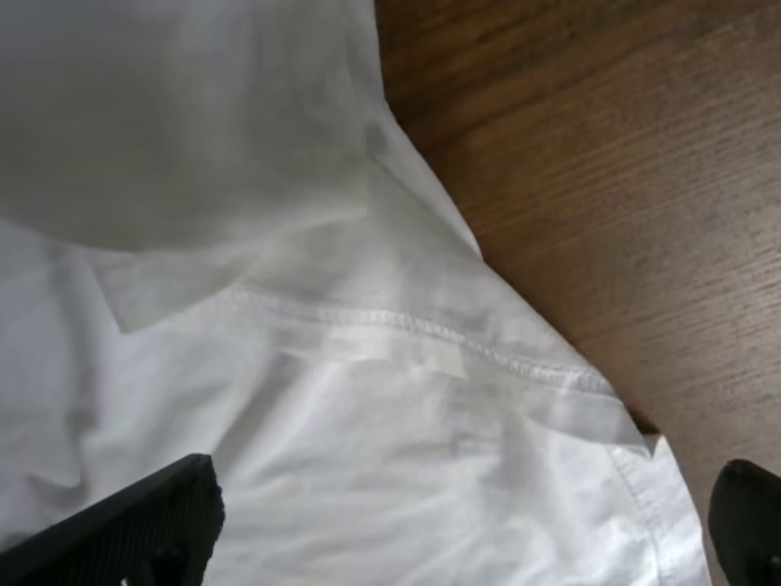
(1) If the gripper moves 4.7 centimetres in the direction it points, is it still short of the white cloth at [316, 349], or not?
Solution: Yes
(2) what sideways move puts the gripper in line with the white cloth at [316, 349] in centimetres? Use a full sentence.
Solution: The left/right gap between the gripper fingers and the white cloth at [316, 349] measures 4.9 centimetres left.
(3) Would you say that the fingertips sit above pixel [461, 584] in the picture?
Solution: Yes.
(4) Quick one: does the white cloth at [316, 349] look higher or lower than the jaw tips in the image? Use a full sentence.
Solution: The white cloth at [316, 349] is higher in the image.
